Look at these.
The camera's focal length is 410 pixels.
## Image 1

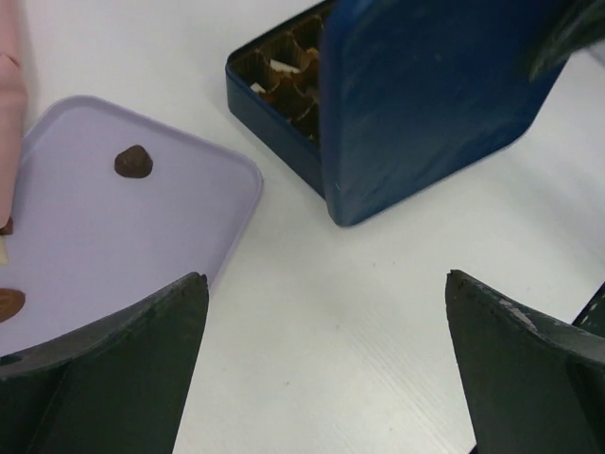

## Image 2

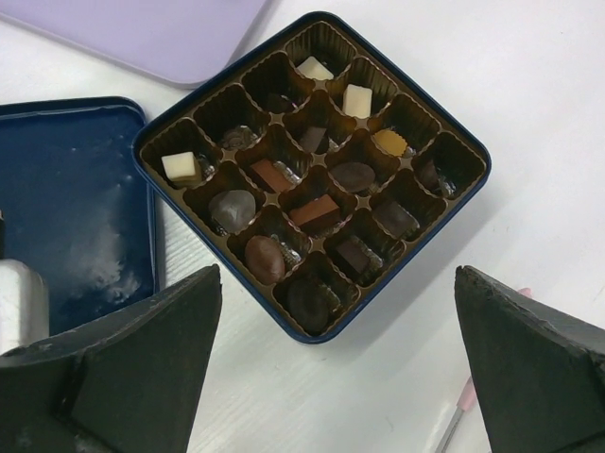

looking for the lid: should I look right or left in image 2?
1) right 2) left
2
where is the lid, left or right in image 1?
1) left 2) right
2
